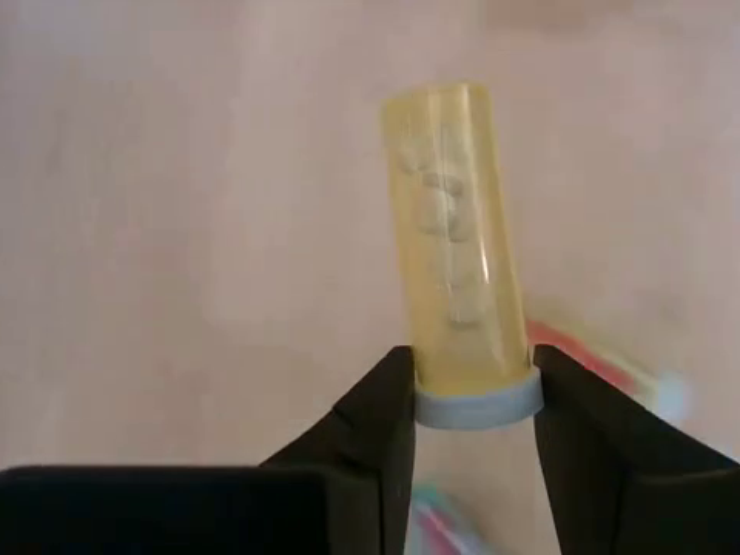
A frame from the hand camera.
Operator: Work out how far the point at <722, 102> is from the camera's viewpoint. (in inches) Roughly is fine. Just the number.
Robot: 8
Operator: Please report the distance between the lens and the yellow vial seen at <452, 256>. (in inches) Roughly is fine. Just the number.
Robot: 4
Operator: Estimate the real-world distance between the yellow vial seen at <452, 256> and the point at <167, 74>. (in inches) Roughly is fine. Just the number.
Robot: 7
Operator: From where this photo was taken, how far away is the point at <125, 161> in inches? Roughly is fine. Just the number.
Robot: 8
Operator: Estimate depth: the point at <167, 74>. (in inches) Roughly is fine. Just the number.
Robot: 8
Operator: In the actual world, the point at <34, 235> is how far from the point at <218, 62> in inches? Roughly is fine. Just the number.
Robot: 4
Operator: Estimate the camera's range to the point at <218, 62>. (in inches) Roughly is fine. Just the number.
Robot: 8
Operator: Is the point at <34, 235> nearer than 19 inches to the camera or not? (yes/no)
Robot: yes
